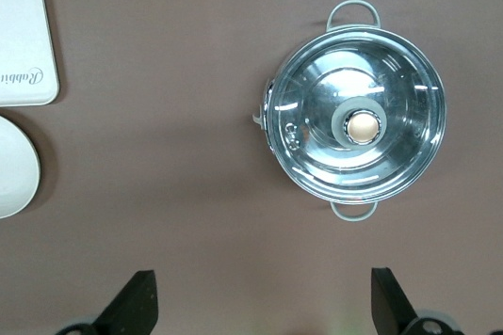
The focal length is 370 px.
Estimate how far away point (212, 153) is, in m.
0.640
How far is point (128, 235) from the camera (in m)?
0.680
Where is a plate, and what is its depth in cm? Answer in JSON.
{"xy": [10, 155], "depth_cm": 64.5}
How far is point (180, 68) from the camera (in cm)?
60.6
